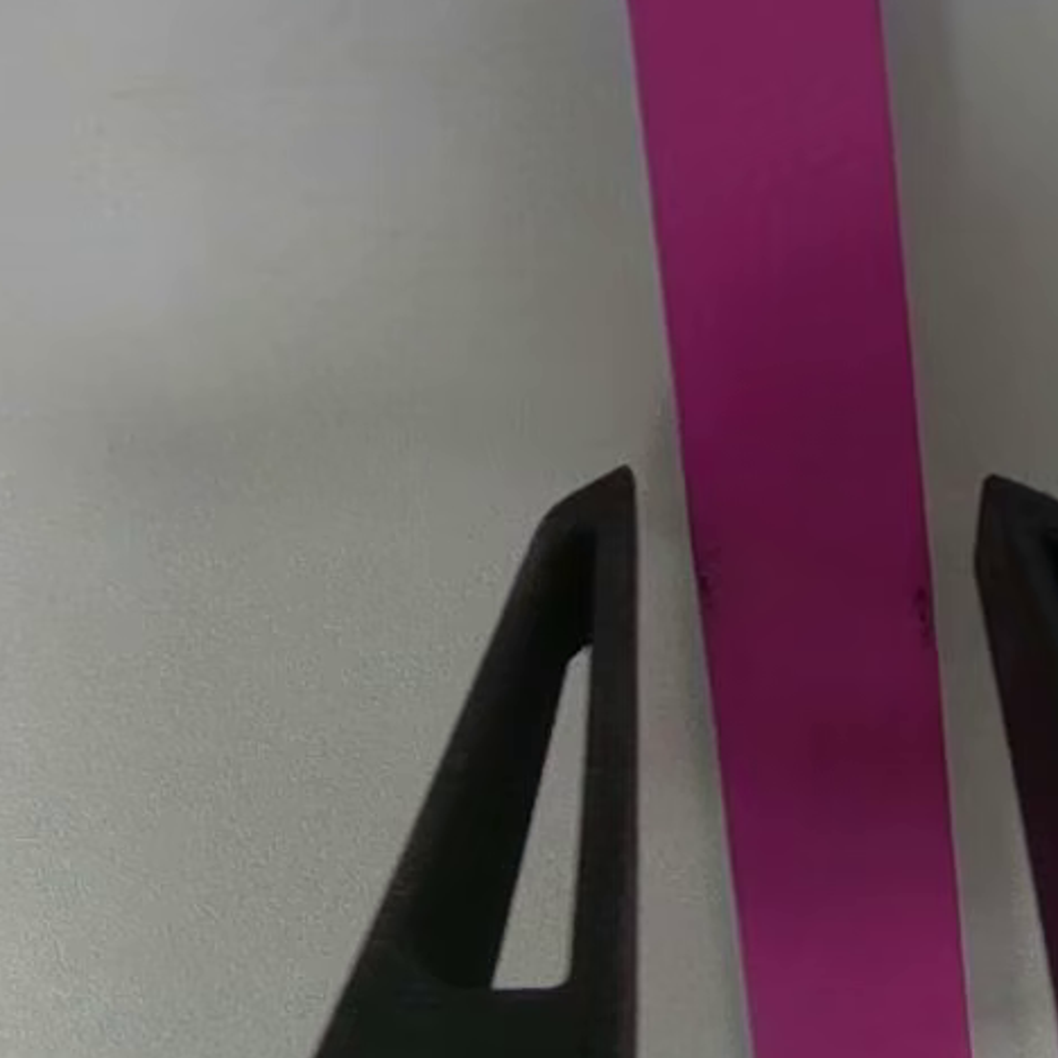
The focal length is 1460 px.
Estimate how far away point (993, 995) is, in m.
0.14
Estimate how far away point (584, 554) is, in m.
0.11
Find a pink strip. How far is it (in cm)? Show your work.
Position in the image: (756, 5)
Opposite edges: (692, 522), (923, 496)
Span in pixels = √((923 - 692)² + (522 - 496)²) = 232 px
Real span ≈ 1.9 cm
Depth = focal length × real span / span in pixels = 1460 × 1.9 / 232 = 12.0 cm
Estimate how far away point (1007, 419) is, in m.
0.13
